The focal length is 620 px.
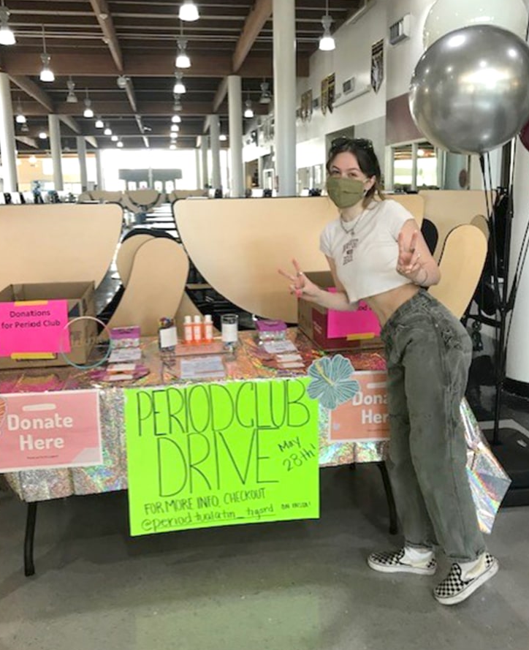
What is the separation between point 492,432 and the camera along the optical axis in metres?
2.89

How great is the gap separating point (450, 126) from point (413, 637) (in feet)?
5.17

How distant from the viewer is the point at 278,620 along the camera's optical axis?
5.98 ft

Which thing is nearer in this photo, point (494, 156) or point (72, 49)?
point (494, 156)

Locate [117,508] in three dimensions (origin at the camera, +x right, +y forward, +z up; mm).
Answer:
(-592, 2484, -737)

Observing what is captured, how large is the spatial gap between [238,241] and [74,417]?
50.3 inches

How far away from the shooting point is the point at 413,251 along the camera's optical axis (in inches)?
69.3

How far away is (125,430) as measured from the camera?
1889 mm

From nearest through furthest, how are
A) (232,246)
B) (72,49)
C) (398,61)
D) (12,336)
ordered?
(12,336)
(232,246)
(398,61)
(72,49)

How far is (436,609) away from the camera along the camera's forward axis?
186 centimetres

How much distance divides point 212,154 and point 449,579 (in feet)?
70.9

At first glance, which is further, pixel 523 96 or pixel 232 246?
pixel 232 246

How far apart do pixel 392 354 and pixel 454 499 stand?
18.1 inches

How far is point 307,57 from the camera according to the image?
12.9 m

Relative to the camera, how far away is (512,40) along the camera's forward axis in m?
1.98

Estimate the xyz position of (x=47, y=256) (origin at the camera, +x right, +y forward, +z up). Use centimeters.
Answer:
(-96, 274, 30)

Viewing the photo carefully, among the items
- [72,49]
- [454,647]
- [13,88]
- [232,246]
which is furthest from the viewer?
[13,88]

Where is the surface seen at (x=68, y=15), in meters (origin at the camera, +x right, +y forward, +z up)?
(-2.99, 9.40, 4.72)

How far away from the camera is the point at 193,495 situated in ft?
6.41

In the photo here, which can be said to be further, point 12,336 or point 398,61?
point 398,61

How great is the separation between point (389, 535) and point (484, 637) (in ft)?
1.82

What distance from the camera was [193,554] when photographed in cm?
216

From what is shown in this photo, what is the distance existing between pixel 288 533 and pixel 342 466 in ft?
2.05
